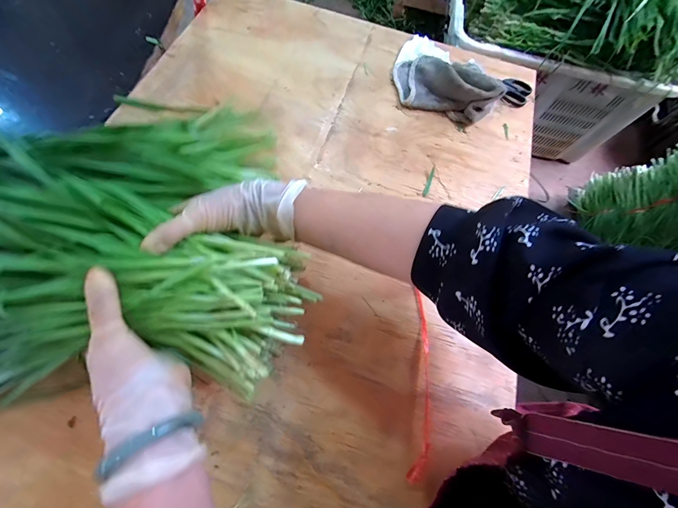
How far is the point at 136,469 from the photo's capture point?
187 mm

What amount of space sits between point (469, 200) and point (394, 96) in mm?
215

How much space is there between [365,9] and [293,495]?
73.52 inches

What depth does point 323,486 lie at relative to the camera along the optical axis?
0.29 metres

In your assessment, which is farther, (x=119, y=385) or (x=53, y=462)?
(x=53, y=462)

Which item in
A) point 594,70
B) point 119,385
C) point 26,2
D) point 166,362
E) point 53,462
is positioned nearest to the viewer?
point 119,385

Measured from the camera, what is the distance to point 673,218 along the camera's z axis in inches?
29.07

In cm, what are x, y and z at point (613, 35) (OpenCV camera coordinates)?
(69.8, -55.8, 77.2)

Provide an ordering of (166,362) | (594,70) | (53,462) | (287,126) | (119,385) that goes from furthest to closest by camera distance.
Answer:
(594,70)
(287,126)
(53,462)
(166,362)
(119,385)

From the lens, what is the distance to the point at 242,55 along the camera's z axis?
505mm

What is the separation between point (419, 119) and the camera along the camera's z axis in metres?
0.49

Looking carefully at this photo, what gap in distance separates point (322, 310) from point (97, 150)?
312 mm

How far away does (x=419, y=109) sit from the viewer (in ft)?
1.60

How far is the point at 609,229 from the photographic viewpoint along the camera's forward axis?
925mm

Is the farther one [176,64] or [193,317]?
[176,64]

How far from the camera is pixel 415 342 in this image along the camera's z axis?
347 millimetres

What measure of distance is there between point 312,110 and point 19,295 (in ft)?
1.33

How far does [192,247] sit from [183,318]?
0.06 m

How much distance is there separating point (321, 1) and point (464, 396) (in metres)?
1.80

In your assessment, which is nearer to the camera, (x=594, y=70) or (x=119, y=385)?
(x=119, y=385)

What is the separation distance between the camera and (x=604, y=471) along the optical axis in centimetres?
15.8

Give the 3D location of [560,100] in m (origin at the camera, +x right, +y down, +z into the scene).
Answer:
(0.714, -0.497, 0.977)

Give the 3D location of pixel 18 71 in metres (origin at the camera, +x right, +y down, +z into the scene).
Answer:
(-0.501, -0.286, 0.474)
